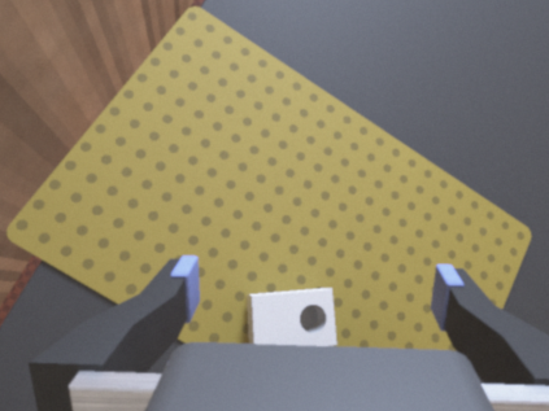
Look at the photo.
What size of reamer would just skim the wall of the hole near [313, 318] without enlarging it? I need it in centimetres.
2.4
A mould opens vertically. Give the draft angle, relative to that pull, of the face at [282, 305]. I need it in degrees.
90
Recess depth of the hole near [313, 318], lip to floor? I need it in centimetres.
3.1
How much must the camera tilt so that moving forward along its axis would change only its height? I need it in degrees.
14
